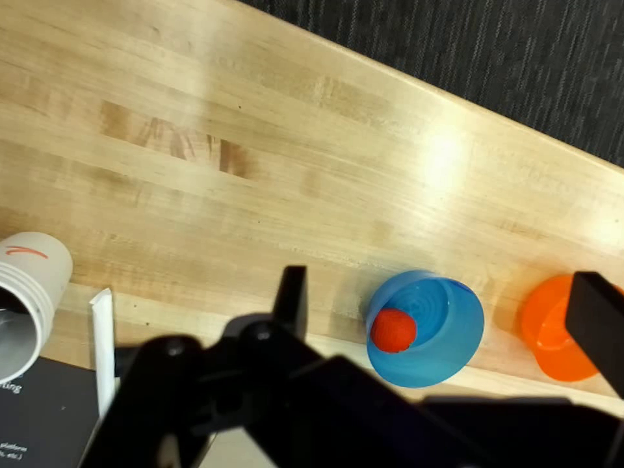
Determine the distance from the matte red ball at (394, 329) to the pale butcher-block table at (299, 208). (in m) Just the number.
0.144
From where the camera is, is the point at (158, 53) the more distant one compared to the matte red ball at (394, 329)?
no
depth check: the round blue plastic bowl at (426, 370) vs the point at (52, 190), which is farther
round blue plastic bowl at (426, 370)
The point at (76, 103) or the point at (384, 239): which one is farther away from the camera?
point at (384, 239)
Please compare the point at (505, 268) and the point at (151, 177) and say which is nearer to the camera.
point at (151, 177)
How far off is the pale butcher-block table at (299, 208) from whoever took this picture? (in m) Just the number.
0.434
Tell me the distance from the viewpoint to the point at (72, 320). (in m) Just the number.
0.436
